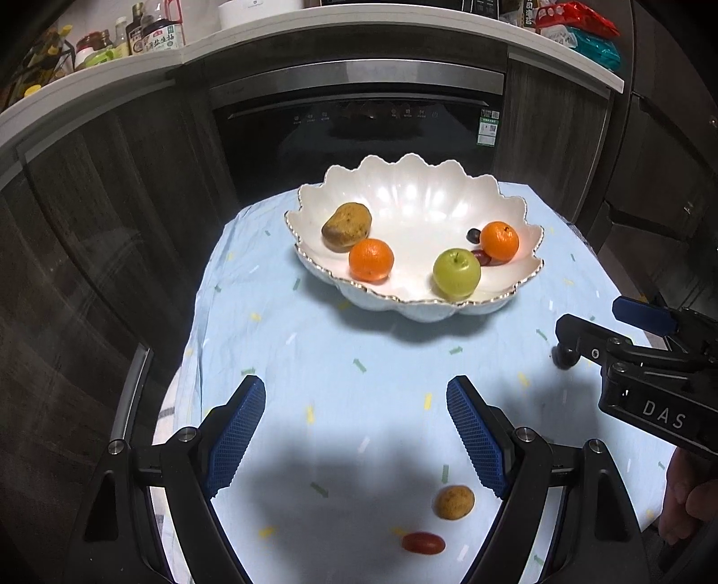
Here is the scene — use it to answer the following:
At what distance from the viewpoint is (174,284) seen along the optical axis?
0.411 metres

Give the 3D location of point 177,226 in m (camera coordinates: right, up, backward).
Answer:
(-0.321, 0.142, -0.411)

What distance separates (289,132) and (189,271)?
0.335 metres

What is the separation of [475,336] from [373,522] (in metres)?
0.188

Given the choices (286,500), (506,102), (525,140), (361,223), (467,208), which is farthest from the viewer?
(525,140)

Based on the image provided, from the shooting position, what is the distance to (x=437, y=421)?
201 millimetres

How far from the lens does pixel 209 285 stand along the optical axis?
0.298 meters

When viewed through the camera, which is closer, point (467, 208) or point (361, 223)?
point (361, 223)

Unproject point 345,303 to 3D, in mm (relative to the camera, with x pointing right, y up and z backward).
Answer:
(-10, 1, -281)

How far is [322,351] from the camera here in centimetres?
24.8

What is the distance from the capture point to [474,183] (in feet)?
1.105

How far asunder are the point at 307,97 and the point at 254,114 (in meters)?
0.110

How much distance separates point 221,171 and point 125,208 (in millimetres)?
284

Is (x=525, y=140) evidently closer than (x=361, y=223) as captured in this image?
No

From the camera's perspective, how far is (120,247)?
274 mm

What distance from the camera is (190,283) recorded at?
461mm

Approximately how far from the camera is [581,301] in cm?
25.9

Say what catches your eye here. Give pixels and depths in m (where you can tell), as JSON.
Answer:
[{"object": "blue cloth", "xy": [340, 359], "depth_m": 0.243}, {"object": "brown mango", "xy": [346, 225], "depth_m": 0.301}, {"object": "green apple", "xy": [456, 274], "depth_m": 0.244}, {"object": "white scalloped bowl", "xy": [417, 184], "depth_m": 0.369}, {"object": "small brown round fruit", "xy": [453, 502], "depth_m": 0.142}, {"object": "red oval fruit", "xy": [423, 543]}]
